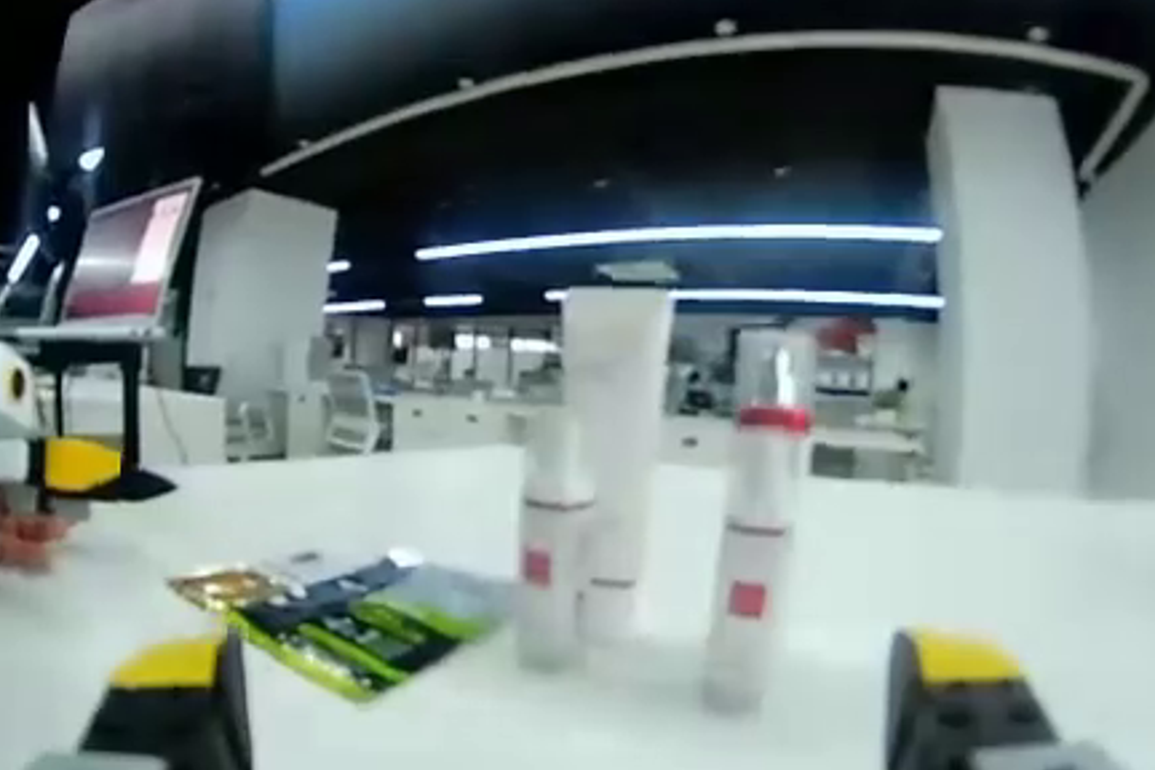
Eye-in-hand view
With respect to the tall tube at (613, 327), is the monitor on the right or the left as seen in the photo?
Options: left | right
left
Locate the monitor first; is the small bottle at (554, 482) on its left or right side in the image?
Options: right | left
right
Measured from the small bottle, is the monitor up or down in the camera frame?
Options: up | down
up
To put the tall tube at the small bottle, which way in the frame must it move? Answer with up or down.
Options: up | down
down
would the monitor travel farther from the camera or closer to it on its way to the small bottle?
Options: farther | closer
closer
Looking at this image, is the small bottle too wide for a gripper whose fingers open to 4.2 cm?
Options: Yes | No
No
